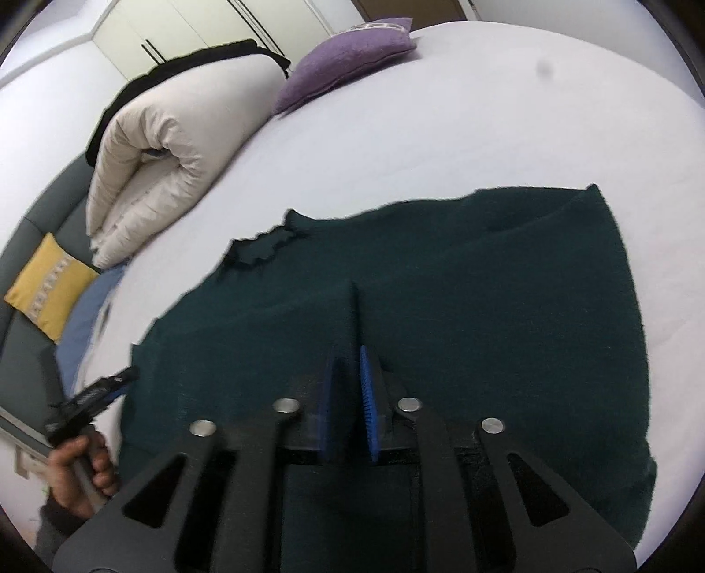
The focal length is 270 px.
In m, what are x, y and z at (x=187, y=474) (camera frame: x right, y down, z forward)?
(-0.040, 0.047, 0.047)

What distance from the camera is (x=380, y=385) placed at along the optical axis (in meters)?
0.091

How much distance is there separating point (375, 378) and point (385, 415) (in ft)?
0.067

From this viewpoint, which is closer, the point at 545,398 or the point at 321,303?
the point at 545,398

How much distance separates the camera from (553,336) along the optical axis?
0.090 metres

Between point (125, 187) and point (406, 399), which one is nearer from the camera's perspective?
point (406, 399)

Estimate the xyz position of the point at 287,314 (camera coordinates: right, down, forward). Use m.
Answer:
(-0.038, 0.017, 0.165)

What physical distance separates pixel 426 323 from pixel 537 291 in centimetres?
5.5

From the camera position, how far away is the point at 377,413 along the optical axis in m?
0.077

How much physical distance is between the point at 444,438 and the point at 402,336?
0.066 meters

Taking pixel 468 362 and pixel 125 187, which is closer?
pixel 468 362

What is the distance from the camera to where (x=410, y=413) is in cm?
7.6

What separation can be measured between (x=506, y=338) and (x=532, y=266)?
3.8cm

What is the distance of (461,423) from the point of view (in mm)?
72

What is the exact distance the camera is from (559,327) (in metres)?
0.089

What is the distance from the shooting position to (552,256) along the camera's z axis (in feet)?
0.343

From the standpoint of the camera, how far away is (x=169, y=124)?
1.361ft

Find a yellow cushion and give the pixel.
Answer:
(44, 287)
